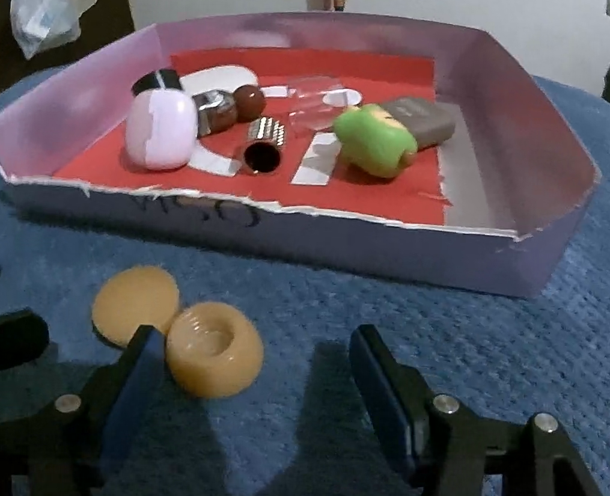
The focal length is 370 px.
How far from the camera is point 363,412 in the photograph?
0.119 meters

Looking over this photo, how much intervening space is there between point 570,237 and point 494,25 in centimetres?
120.6

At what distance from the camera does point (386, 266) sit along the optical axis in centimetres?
15.0

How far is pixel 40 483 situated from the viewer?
43mm

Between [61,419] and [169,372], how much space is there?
0.224 ft

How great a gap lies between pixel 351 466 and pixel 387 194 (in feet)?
0.441

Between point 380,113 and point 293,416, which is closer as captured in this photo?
point 293,416

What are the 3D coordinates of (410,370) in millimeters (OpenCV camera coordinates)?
(29, 33, 92)

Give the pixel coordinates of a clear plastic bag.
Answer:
[44,5]

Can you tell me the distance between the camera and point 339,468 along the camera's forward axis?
10.4cm

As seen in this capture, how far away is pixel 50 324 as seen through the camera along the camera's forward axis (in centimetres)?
14.0

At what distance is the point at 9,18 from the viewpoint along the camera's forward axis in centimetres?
58.3

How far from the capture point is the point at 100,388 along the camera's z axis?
74mm

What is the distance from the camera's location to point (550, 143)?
0.139 metres

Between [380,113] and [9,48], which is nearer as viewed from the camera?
[380,113]

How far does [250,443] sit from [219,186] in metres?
0.142

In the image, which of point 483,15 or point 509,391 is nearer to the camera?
point 509,391

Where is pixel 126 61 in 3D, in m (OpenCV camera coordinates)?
(-0.156, -0.169, 0.272)
